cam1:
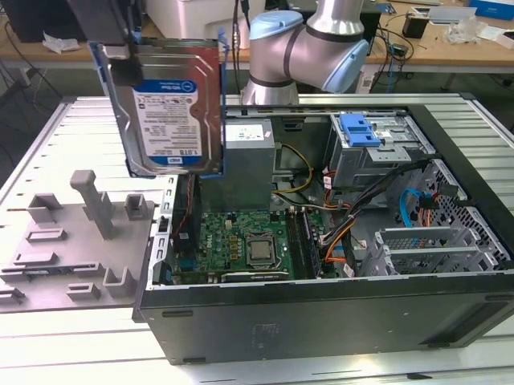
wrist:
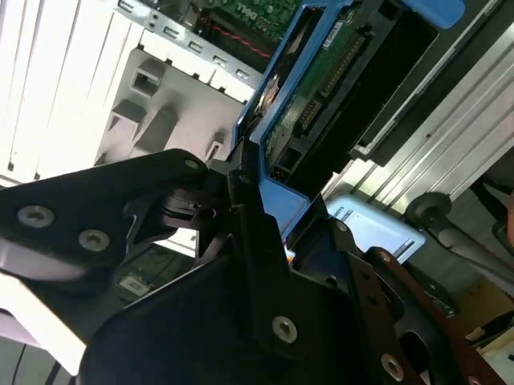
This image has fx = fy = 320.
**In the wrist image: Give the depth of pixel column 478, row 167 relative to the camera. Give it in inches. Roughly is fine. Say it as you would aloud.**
Twenty-one inches.

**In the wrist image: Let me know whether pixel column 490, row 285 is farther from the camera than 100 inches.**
No.

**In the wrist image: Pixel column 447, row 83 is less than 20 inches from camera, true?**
Yes.

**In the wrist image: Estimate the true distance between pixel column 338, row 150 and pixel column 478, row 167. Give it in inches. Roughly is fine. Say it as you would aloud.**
Twenty-one inches.

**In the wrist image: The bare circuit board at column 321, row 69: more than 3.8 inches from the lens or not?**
Yes.

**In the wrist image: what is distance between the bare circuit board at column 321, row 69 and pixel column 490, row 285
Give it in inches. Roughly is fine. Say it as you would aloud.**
Eighty-nine inches.

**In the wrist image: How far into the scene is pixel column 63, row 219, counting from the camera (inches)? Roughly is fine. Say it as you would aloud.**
Three inches.

